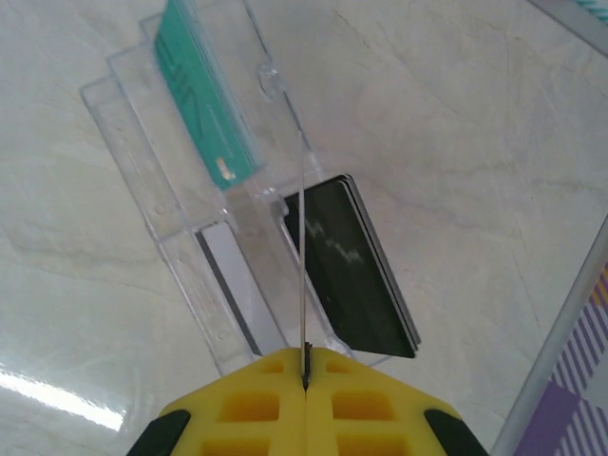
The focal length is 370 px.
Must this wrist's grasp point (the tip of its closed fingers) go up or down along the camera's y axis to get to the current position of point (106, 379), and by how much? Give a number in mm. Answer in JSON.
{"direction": "down", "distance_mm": 69}

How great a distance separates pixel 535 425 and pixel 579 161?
0.24m

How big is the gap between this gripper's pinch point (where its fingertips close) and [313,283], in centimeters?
9.9

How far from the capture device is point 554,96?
302mm

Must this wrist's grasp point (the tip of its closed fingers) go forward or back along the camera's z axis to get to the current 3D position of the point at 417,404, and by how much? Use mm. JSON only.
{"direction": "back", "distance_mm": 29}

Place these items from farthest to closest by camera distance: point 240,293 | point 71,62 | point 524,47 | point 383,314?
point 524,47 > point 71,62 > point 240,293 > point 383,314

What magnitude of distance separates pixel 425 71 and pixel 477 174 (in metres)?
0.09

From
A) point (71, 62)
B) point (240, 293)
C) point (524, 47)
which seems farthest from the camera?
point (524, 47)

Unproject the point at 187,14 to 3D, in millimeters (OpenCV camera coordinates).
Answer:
(-48, -92, 158)

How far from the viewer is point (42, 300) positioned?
246 millimetres

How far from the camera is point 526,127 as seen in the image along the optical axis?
29.9 cm

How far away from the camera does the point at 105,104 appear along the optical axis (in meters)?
0.24

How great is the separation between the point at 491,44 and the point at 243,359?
0.31 m

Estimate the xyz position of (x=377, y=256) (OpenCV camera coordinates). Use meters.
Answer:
(0.034, 0.012, 0.161)

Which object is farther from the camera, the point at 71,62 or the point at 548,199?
the point at 548,199

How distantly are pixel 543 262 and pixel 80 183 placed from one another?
0.36 m

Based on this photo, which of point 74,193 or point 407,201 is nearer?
point 74,193

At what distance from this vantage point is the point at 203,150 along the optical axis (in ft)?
0.65

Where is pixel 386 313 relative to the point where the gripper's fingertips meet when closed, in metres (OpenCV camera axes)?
(0.037, 0.002, 0.072)

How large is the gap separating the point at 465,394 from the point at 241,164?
0.27 meters

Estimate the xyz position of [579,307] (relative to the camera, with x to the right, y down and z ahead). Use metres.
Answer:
(0.248, 0.069, 0.326)

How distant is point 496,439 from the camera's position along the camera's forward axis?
0.31 m

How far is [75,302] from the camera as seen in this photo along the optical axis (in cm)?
24.9

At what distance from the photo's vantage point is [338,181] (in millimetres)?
158

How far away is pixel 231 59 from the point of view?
257 millimetres

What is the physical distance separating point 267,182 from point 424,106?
13.3cm

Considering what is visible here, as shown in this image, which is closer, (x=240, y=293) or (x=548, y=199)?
(x=240, y=293)
